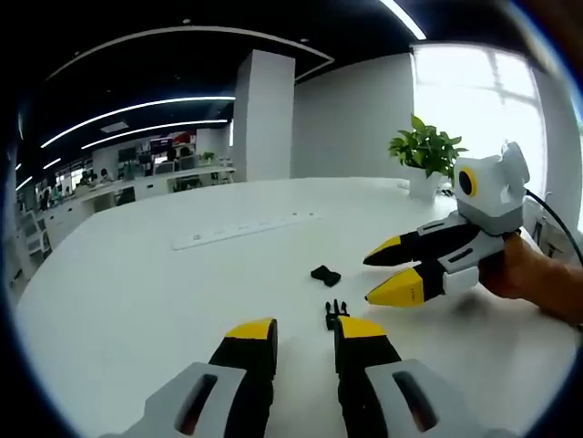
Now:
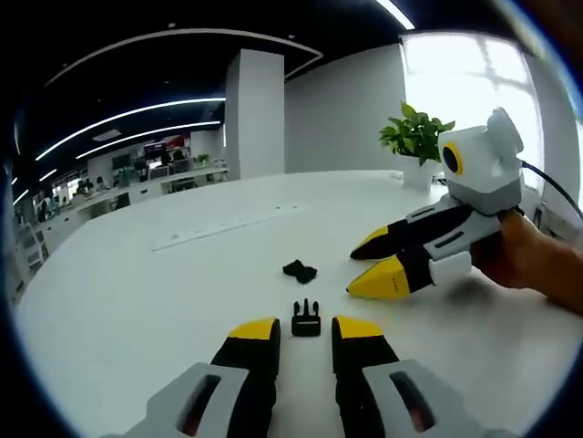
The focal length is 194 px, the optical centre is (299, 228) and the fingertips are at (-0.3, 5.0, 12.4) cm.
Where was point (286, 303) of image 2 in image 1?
[317, 303]
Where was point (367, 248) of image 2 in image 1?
[379, 256]
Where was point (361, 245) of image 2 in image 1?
[373, 253]
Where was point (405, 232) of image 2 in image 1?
[417, 244]
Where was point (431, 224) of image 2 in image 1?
[441, 238]
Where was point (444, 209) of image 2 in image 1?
[453, 225]
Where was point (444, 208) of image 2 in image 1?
[453, 224]
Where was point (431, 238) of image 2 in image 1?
[444, 252]
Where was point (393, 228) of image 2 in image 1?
[404, 239]
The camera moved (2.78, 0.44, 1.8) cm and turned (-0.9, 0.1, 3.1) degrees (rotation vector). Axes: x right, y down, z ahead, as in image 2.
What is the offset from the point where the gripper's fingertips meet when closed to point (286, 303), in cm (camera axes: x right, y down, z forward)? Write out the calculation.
In image 1: (317, 303)
Lens distortion: small
Corrected for the turn = (317, 303) rotated by (0.9, -0.1, -3.1) degrees = (320, 298)
Shift in x = 320 − 286 = 34 px
Pixels from centre = 320 − 299 = 21 px
Depth = (focal length × move right − pixels from centre × move ahead) / shift = (194 × 2.78 − 21 × 1.8) / 34 = (539.32 − 37.8) / 34 = 501.52 / 34 = 14.8 cm
Right of the camera ≈ -1.1 cm
Down from the camera ≈ 6.0 cm
From the fingertips = (right, down, depth) − fingertips = (-1.1, 6.0, 14.8) − (-0.3, 5.0, 12.4) = (-0.8, 1.0, 2.4) cm
Between the fingers? no
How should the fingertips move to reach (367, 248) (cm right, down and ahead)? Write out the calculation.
In image 1: (379, 256)
Lens distortion: too large to triangulate
Depth ≈ 18.6 cm
Right of the camera ≈ 6.8 cm
Down from the camera ≈ 2.0 cm
From the fingertips = (right, down, depth) − fingertips = (6.8, 2.0, 18.6) − (-0.3, 5.0, 12.4) = (7.1, -3.0, 6.2) cm
Between the fingers? no
